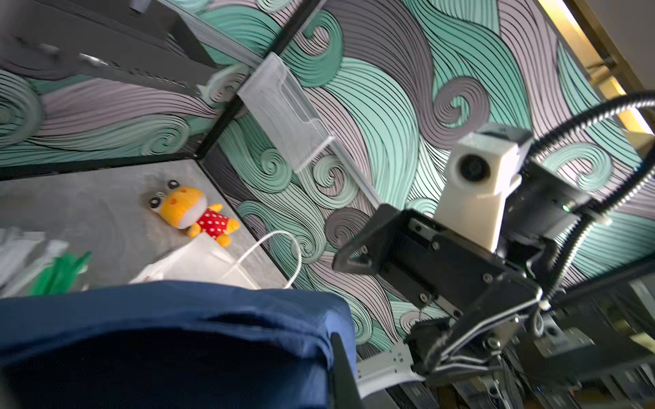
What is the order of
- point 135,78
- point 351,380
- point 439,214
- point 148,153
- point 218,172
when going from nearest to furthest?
point 351,380 < point 439,214 < point 135,78 < point 148,153 < point 218,172

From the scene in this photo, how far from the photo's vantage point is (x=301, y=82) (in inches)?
27.95

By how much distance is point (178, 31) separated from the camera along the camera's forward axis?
0.410 meters

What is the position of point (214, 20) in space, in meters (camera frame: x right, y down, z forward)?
(-0.237, -0.387, 0.500)

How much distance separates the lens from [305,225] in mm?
836

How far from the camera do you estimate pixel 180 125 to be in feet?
2.305

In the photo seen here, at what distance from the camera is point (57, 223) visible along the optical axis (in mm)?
434

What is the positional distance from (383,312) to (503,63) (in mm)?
775

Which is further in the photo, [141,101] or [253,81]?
[253,81]

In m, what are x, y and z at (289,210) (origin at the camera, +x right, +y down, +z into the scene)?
(-0.122, 0.000, 0.837)

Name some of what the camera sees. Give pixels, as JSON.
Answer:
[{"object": "dark blue napkin", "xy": [177, 336]}]

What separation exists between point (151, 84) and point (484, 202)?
444 millimetres

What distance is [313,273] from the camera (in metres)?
0.880

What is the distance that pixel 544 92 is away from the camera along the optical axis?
1.830 ft

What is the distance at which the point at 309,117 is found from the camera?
2.169 feet

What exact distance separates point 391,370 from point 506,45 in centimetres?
75.2

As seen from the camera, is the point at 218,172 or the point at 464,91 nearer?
the point at 464,91

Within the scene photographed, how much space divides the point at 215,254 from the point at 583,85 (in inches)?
34.08
